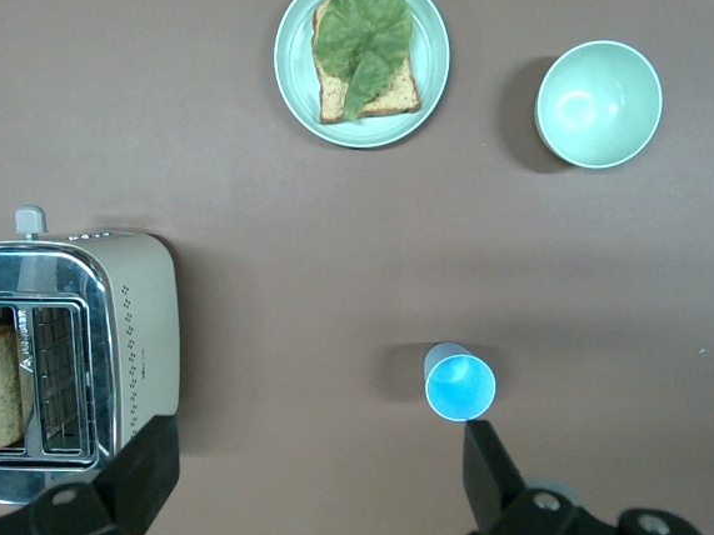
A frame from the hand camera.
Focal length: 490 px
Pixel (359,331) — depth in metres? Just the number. 0.612
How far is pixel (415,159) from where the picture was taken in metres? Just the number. 0.582
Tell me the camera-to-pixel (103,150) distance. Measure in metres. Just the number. 0.581
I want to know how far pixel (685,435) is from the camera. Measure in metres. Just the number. 0.629
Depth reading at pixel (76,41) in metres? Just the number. 0.564
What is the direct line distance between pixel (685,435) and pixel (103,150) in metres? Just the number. 0.820
